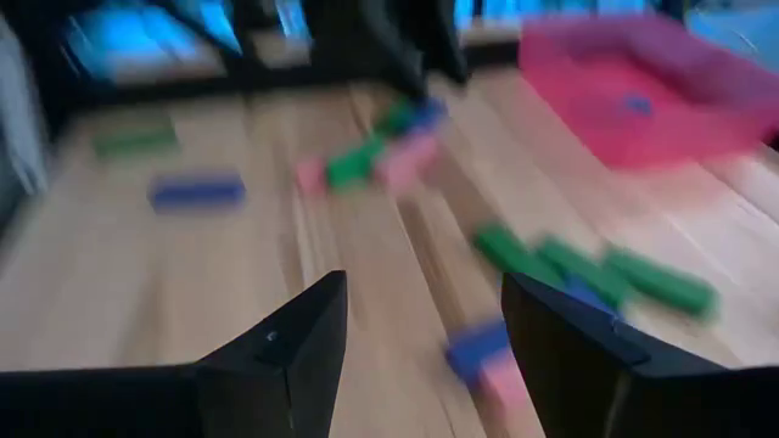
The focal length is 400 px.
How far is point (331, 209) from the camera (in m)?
0.345
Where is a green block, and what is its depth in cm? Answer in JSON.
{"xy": [672, 286], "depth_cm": 27.4}
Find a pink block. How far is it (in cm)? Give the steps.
Pixel: (409, 158)
Edge pixels: (394, 147), (420, 173)
Size in the image = sqrt((420 - 394)**2 + (173 - 147)**2) = 37 px
Real size ~ 3.5 cm
Depth = focal length * real size / size in the image = 400 * 3.5 / 37 = 37.8 cm
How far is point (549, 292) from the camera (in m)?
0.092
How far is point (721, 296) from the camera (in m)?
0.286
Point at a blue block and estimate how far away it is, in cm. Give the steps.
Pixel: (183, 192)
Edge pixels: (149, 194), (244, 189)
Size in the image = sqrt((244 - 149)**2 + (194 - 189)**2) = 95 px
Real size ~ 7.9 cm
Depth = focal length * real size / size in the image = 400 * 7.9 / 95 = 33.3 cm
